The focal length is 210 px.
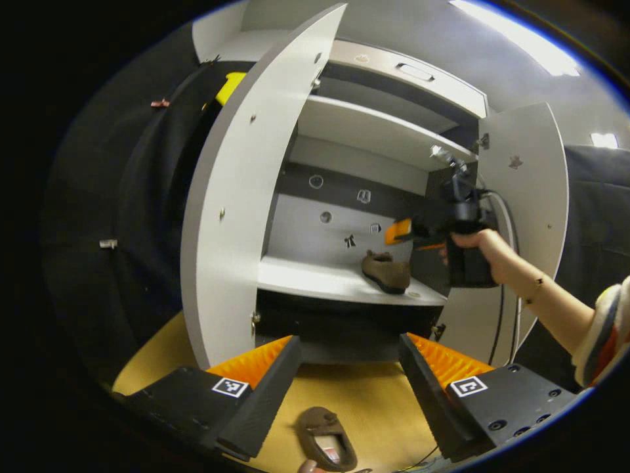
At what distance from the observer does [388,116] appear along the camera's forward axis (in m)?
0.381

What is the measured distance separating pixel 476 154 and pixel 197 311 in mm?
662

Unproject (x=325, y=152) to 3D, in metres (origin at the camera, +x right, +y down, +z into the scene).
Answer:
(0.027, -0.313, 0.636)

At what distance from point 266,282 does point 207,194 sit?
306 mm

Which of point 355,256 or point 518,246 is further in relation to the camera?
point 355,256

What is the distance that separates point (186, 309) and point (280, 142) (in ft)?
0.984

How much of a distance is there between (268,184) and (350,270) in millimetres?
421

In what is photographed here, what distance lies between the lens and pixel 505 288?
26.5 centimetres

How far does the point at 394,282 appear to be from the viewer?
461 millimetres

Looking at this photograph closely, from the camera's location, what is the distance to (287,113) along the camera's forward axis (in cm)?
27.7

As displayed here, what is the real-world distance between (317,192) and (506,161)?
0.549 metres

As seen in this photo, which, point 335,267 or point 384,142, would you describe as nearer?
point 384,142

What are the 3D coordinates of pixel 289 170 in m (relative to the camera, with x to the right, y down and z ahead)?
(-0.089, -0.239, 0.643)

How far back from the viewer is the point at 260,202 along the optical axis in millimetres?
310

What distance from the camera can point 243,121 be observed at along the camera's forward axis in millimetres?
150

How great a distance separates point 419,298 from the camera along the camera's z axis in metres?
0.448

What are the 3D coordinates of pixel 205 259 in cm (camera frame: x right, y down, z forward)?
(-9.3, 2.1, 15.9)

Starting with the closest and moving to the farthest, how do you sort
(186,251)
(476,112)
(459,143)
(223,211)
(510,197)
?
(186,251) < (223,211) < (510,197) < (476,112) < (459,143)

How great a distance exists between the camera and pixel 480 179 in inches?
14.92

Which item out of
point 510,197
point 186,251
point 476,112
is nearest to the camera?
point 186,251

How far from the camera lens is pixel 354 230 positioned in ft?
2.226

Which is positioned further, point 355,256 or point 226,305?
point 355,256

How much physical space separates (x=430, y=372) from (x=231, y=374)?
0.363 feet
